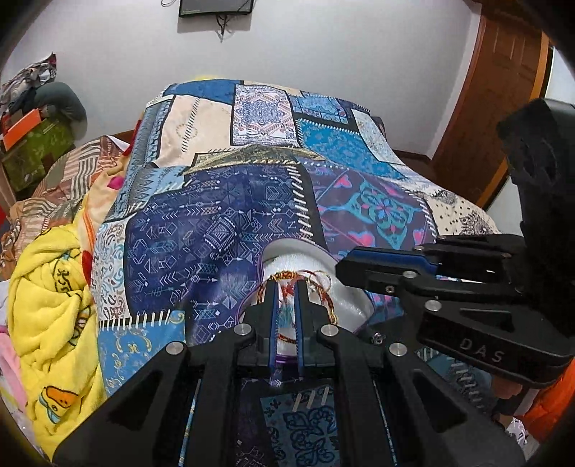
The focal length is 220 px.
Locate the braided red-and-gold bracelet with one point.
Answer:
(325, 300)

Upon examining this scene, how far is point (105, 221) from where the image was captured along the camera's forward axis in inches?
8.94

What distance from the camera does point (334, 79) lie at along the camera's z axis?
3.942 ft

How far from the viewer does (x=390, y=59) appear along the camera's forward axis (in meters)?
1.10

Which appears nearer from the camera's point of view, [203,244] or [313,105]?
[203,244]

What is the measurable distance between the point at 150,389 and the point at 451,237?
185mm

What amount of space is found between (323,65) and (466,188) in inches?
61.32

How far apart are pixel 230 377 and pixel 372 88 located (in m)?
1.76

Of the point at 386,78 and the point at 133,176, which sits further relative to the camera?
the point at 386,78

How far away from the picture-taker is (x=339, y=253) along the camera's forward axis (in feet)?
0.73

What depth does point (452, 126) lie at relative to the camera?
58.17 inches

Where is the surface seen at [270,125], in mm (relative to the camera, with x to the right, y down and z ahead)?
(-47, -278, 530)

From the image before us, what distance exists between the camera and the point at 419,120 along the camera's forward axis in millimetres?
1556

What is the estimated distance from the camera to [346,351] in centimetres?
6.6

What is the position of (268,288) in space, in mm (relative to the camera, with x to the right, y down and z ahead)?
(-10, 29, 111)

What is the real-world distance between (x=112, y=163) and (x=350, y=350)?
2.940 feet

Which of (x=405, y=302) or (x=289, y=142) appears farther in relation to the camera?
(x=289, y=142)

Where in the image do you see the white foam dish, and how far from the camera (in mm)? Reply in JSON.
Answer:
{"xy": [345, 305], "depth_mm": 158}

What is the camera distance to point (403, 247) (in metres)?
0.25
